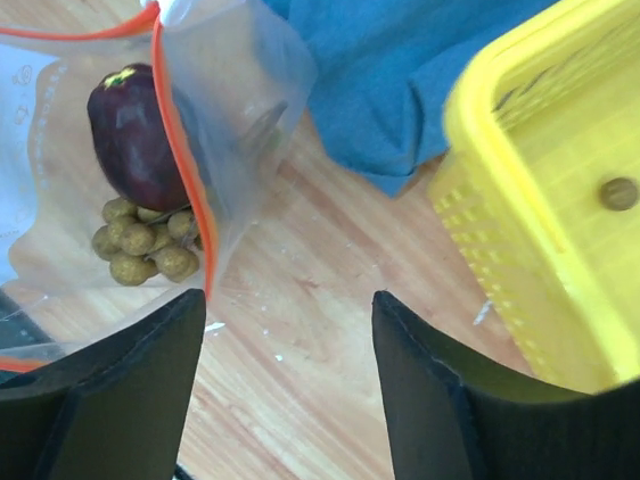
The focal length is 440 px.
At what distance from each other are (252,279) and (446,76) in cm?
22.9

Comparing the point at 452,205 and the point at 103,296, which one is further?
the point at 103,296

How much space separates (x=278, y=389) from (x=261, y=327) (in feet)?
0.193

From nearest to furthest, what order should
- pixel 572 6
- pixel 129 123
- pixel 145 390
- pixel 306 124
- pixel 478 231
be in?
pixel 145 390
pixel 572 6
pixel 129 123
pixel 478 231
pixel 306 124

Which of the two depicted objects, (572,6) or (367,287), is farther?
(367,287)

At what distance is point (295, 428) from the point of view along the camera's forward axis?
398 millimetres

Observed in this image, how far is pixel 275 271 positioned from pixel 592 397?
36.3 centimetres

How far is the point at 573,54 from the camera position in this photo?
0.628 feet

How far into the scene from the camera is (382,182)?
14.58 inches

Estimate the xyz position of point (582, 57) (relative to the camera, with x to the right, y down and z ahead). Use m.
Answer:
(0.127, -0.088, 0.217)

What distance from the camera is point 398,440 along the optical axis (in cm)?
11.2

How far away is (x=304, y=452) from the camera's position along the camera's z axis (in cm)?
39.8

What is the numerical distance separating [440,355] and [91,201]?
393 millimetres

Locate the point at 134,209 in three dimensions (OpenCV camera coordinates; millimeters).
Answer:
(-124, -20, 293)

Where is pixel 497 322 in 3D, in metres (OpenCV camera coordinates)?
(0.157, 0.073, 0.395)

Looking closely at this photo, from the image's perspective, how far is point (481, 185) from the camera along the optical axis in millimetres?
170

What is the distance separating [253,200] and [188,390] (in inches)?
10.68

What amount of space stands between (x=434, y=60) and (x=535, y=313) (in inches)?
7.34

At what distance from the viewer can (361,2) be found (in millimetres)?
329

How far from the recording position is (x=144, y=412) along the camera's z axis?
0.308ft

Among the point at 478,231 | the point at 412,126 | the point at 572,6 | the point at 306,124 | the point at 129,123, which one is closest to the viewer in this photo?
the point at 572,6

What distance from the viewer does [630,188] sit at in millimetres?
364

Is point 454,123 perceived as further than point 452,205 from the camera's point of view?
No
